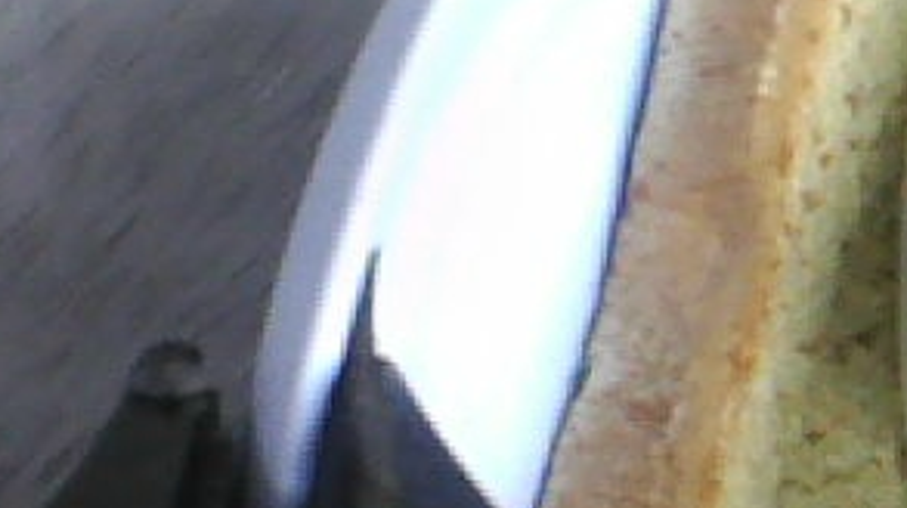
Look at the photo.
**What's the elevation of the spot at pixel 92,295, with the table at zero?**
~0 millimeters

